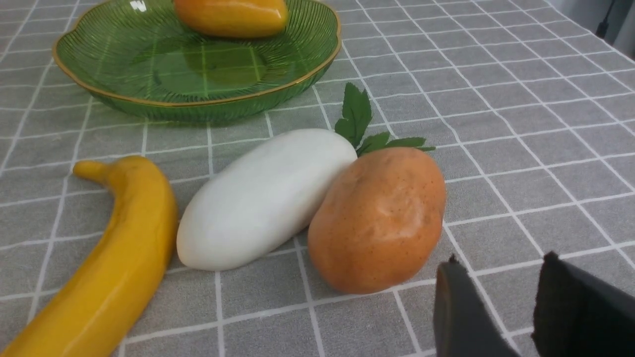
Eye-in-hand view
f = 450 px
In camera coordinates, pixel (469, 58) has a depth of 0.47 m.
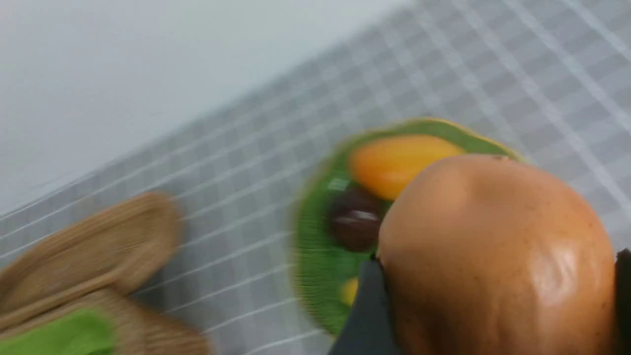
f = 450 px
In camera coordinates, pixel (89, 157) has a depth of 0.71 m.
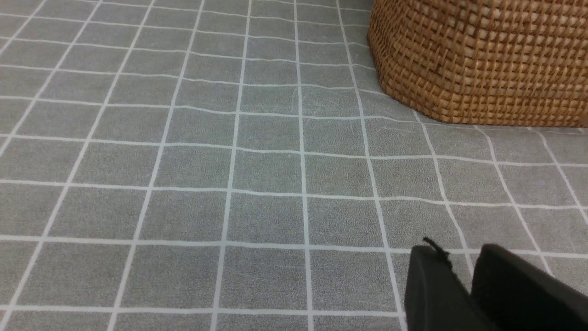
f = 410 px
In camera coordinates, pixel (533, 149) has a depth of 0.32 m.
